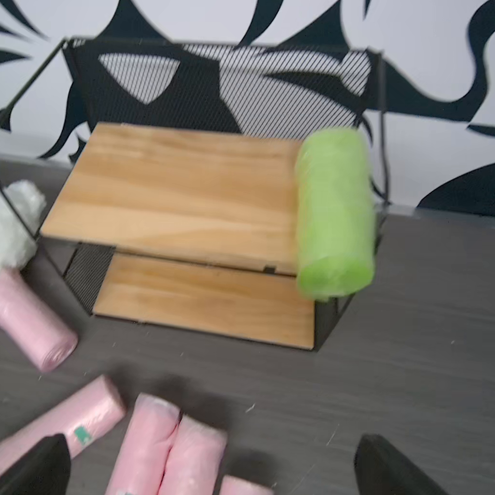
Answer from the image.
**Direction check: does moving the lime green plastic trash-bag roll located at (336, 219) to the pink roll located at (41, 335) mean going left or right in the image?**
left

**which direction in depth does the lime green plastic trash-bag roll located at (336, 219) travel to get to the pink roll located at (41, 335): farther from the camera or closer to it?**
farther

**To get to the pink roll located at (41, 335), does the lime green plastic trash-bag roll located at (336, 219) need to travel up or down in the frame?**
down

